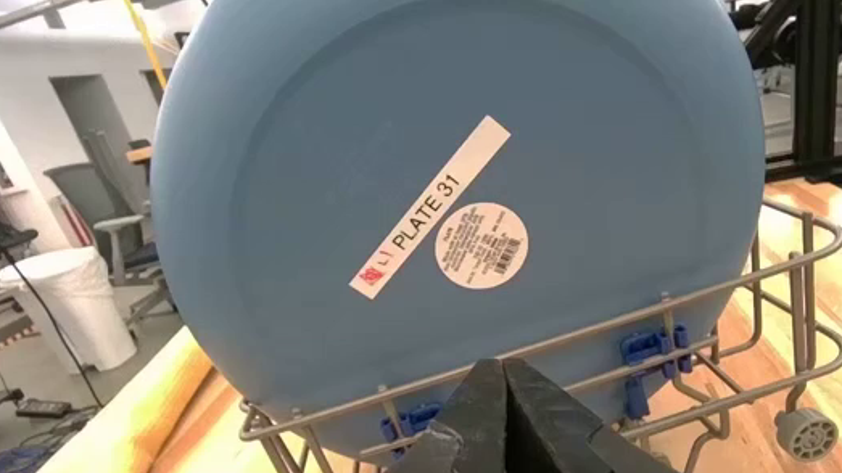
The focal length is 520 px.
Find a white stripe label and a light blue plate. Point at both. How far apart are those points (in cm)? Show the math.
White stripe label: at (490, 135), depth ≈ 19.5 cm
Light blue plate: at (332, 95), depth ≈ 18.3 cm
Difference in the image plane ≈ 5.7 cm
Depth difference = 19.5 - 18.3 = 1.2 cm
Total distance = sqrt(difference in the image plane^2 + depth difference^2) = sqrt(5.7^2 + 1.2^2) = 5.8 cm
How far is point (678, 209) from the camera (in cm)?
21.2
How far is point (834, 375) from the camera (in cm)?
31.5
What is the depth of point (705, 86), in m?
0.20
